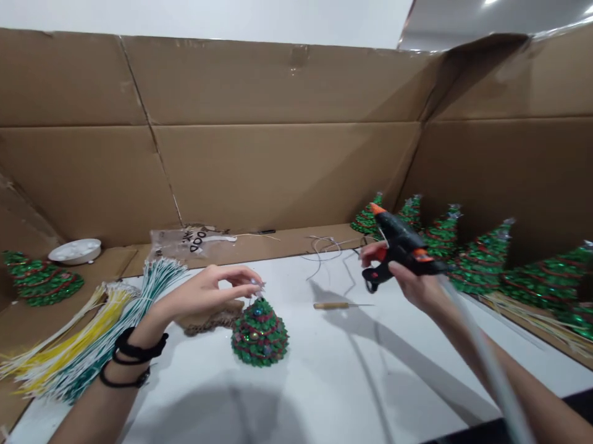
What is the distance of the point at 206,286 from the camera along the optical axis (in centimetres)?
21.8

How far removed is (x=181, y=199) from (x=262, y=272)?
367 mm

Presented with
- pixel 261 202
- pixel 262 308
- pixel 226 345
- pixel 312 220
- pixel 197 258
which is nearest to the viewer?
pixel 262 308

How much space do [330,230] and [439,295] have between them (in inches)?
20.37

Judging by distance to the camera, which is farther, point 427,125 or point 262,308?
point 427,125

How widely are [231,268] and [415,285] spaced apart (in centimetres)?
21.1

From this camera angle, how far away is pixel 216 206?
22.73 inches

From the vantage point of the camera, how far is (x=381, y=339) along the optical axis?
0.40 metres

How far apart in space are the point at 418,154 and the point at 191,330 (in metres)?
0.87

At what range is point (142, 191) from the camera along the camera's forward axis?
45.0cm

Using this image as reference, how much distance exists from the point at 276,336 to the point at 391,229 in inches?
10.29

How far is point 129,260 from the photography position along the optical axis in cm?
46.7

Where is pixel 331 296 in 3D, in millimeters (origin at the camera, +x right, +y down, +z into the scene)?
(72, 227, 477)

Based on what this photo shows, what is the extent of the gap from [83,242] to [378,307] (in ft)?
2.66

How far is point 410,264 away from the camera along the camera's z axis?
24.5cm

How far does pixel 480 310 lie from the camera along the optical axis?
0.52 meters

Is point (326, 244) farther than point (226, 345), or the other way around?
point (326, 244)

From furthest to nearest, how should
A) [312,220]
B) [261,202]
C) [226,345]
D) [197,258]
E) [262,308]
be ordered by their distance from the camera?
[312,220], [261,202], [197,258], [226,345], [262,308]

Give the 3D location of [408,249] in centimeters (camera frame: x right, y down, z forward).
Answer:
(11.7, 4.0, 24.8)

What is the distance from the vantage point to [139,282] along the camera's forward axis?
414 mm

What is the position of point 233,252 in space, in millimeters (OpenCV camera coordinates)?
(-194, 127, 570)

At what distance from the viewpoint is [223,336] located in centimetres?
34.4
